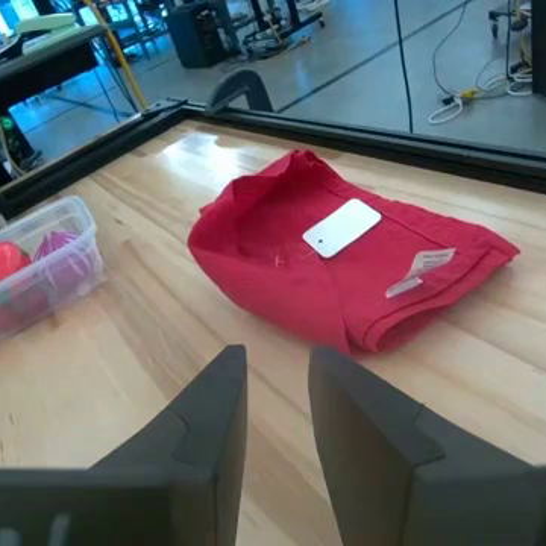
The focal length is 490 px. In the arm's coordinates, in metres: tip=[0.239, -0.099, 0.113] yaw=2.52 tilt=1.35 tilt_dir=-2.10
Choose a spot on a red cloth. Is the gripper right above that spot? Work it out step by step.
Red cloth: pixel (313, 293)
Where the gripper would land: below the picture
Gap right in the picture ≈ -0.003 m
Gap up in the picture ≈ 0.155 m
Picture right, in the arm's axes = (cos(yaw), sin(yaw)) = (cos(2.52), sin(2.52)) = (-0.813, 0.582)
Picture up, in the arm's axes = (-sin(yaw), cos(yaw)) = (-0.582, -0.813)
Move = gap right × picture right + gap up × picture up = -0.003 × (-0.813, 0.582) + 0.155 × (-0.582, -0.813) = (-0.088, -0.128) m
New position = tip + move = (0.239, -0.099) + (-0.088, -0.128) = (0.151, -0.227) m
Distance to move = √((-0.088)² + (-0.128)²) = 0.155 m
Lined up (within 0.02 m)? 0.155 ≥ 0.02, so no
